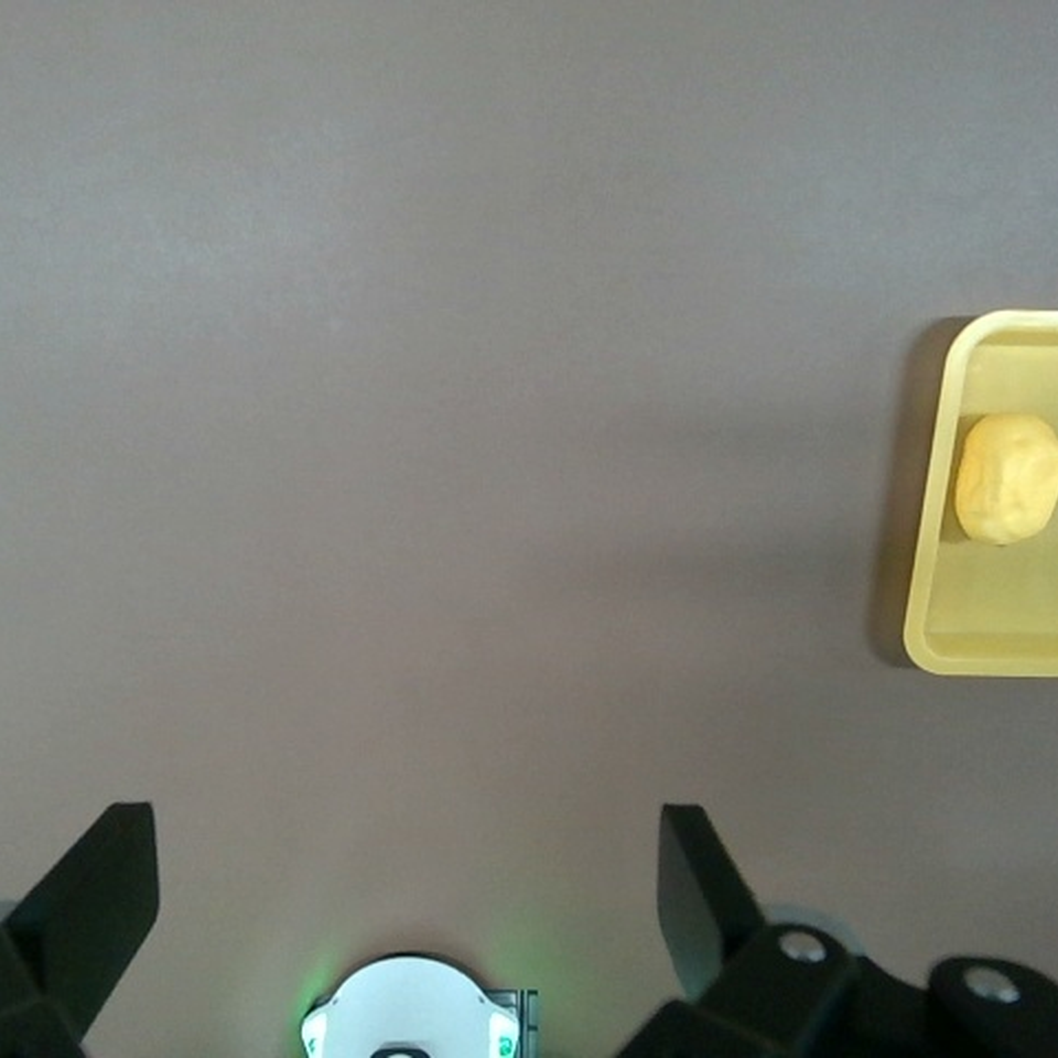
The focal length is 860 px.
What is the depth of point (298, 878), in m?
0.695
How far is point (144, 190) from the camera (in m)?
0.574
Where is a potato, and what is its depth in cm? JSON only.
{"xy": [1008, 477], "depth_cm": 56.4}
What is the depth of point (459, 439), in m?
0.608
